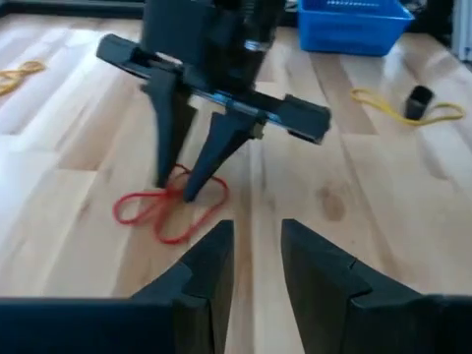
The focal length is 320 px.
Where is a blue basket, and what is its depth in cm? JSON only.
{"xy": [355, 28], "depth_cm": 43.3}
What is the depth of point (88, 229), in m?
0.23
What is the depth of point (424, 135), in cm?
32.8
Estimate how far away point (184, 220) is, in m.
0.24
